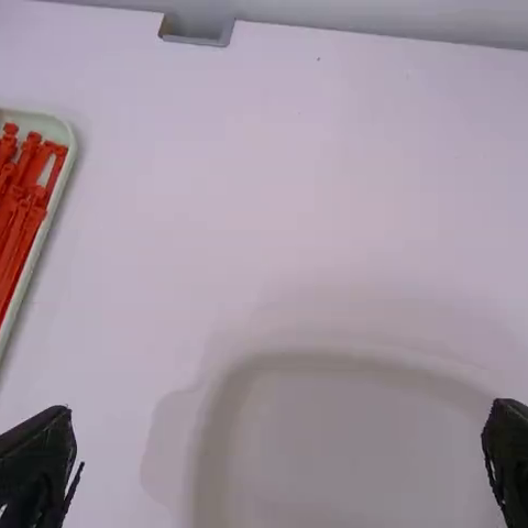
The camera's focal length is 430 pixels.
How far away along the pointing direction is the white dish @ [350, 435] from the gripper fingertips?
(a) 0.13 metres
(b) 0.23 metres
(a)

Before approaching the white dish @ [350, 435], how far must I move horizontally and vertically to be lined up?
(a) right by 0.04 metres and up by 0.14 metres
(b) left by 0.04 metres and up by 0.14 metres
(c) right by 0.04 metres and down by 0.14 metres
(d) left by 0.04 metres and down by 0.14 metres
(c)

